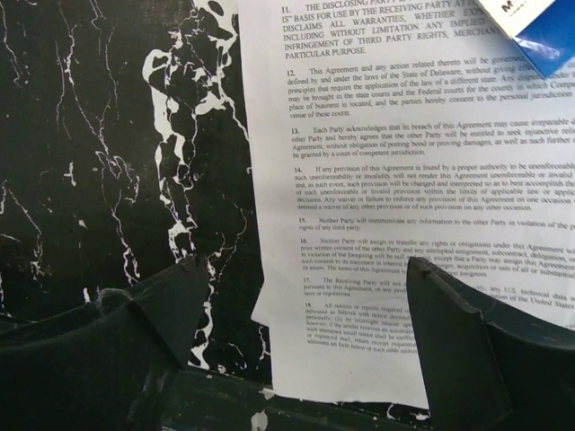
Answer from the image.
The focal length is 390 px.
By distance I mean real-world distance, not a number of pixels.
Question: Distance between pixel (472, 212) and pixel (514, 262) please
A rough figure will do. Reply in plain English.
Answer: In the real scene, pixel (472, 212) and pixel (514, 262) are separated by 4 centimeters, point to point.

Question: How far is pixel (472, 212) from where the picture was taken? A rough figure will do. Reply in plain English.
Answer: Pixel (472, 212) sits 20 centimeters from the camera.

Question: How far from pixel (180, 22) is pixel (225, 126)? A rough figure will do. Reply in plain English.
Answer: The 3D distance between pixel (225, 126) and pixel (180, 22) comes to 6 centimeters.

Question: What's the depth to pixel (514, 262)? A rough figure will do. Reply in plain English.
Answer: The camera sees pixel (514, 262) at a depth of 20 centimeters.

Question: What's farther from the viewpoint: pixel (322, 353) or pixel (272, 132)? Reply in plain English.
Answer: Of the two, pixel (322, 353) and pixel (272, 132), the farther is pixel (322, 353).

